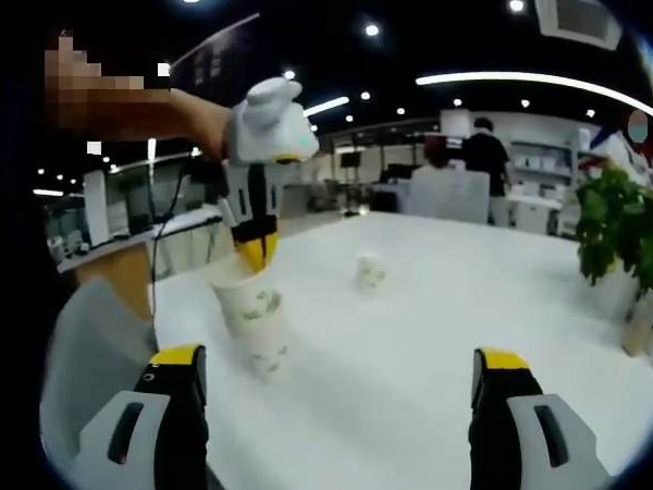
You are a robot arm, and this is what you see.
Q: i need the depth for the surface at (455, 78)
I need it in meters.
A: 2.388
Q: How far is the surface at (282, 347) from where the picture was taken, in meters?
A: 0.259
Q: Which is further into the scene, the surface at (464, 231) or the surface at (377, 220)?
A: surface at (377, 220)
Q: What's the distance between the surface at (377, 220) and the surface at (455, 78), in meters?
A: 3.178
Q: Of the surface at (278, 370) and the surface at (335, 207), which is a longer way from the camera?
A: surface at (335, 207)
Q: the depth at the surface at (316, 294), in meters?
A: 0.471
